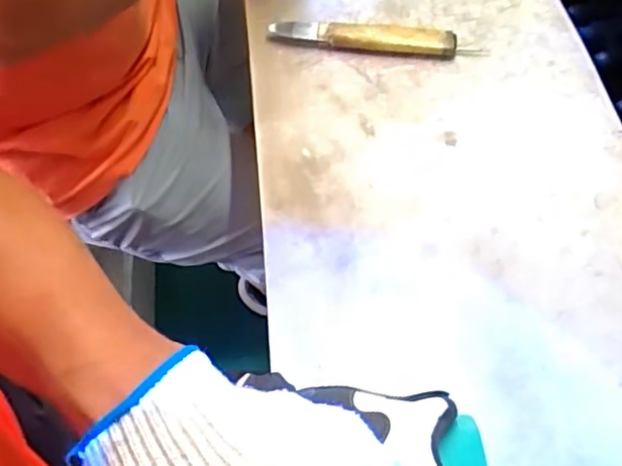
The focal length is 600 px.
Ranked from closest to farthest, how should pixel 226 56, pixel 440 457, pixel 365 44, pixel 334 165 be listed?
1. pixel 440 457
2. pixel 334 165
3. pixel 365 44
4. pixel 226 56

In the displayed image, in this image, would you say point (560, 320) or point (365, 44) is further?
point (365, 44)

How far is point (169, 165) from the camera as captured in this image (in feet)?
2.207

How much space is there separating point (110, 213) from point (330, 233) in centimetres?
30.2

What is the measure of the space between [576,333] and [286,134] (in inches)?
10.46

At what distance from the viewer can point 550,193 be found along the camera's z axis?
45.7cm

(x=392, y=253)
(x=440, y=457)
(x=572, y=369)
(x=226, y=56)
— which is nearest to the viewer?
(x=440, y=457)

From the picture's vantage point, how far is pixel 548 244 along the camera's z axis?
43.6 cm

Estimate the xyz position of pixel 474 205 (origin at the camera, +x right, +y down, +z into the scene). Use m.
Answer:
(0.123, -0.021, 0.453)

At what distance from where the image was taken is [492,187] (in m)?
0.461

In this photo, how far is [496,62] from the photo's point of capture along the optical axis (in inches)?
20.92

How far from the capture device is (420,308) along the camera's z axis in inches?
16.27

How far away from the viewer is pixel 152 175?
659mm

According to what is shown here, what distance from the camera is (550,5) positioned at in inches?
22.19

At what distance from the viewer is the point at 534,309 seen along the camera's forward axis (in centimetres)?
41.2

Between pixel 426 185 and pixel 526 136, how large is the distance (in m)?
0.098

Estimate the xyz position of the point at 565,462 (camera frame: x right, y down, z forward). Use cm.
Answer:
(15.1, 13.6, 35.9)

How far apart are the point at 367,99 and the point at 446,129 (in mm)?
73

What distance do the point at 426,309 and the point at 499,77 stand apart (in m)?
0.234

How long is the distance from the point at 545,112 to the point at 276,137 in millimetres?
225

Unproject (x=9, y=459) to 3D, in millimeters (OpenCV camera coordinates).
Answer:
(-158, 118, 321)

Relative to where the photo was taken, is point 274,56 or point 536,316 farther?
point 274,56

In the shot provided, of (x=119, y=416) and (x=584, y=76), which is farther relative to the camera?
(x=584, y=76)
